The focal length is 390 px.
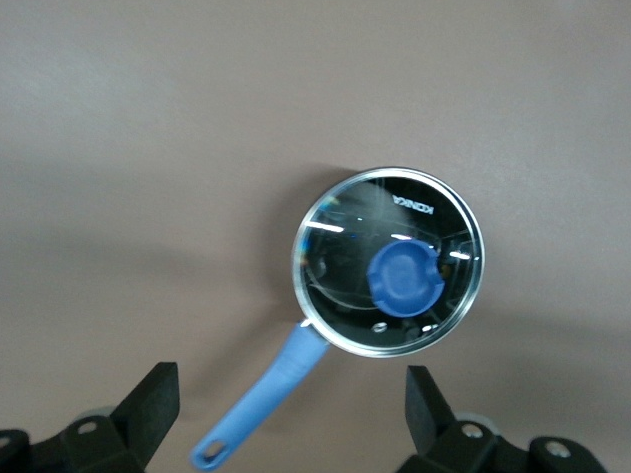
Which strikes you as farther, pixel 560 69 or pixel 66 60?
pixel 560 69

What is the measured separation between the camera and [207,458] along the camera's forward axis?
0.355 metres

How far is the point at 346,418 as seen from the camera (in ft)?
1.491

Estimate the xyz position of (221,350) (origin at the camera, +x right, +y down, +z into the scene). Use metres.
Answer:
(-0.105, 0.128, 0.432)

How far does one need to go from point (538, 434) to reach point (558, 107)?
392 millimetres

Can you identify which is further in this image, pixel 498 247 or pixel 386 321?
pixel 498 247

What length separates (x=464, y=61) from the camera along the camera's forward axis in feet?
1.309

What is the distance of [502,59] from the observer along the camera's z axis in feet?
1.316

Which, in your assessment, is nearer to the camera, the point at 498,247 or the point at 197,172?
the point at 197,172

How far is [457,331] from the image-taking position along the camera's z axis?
17.59 inches

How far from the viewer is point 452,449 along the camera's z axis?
9.6 cm

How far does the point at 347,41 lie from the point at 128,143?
0.242m

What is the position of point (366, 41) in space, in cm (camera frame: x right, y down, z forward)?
(5.1, -19.6, 38.9)

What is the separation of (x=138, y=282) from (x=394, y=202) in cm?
28.0

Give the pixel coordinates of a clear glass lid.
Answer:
(389, 258)

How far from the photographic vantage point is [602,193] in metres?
0.432

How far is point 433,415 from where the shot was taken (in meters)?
0.115

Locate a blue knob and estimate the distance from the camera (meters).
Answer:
[404, 279], 0.299 meters

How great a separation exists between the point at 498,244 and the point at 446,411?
36.0 centimetres
